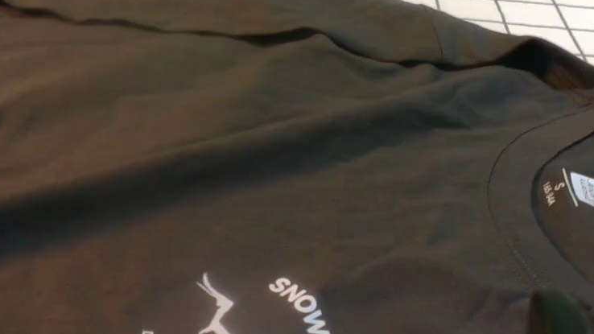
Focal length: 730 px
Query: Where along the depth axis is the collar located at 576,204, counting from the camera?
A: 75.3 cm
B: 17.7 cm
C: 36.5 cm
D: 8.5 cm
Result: C
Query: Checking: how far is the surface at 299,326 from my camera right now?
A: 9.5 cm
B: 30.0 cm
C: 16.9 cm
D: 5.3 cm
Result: B
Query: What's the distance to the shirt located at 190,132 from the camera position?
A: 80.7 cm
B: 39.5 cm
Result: B
